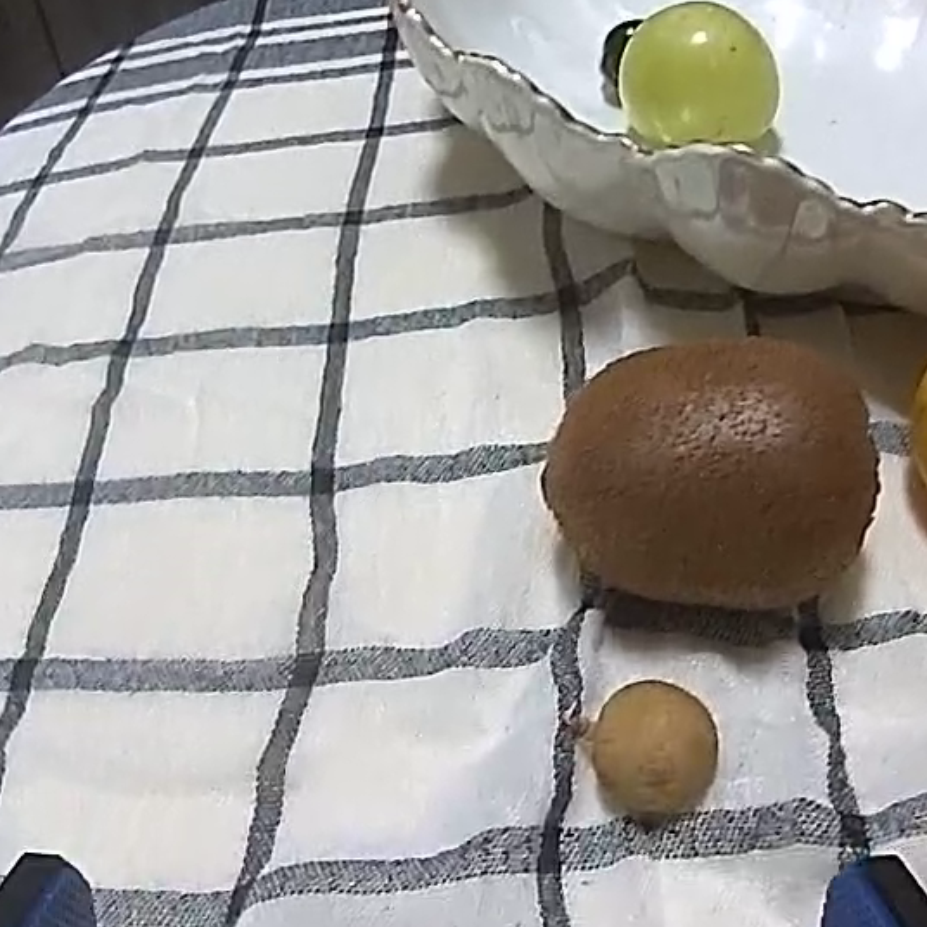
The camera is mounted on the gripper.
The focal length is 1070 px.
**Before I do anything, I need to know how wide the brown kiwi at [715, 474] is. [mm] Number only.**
63

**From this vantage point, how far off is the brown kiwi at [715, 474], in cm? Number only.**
18.0

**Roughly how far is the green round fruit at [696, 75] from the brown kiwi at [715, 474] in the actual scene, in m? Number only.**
0.159

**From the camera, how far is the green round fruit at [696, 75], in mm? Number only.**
274

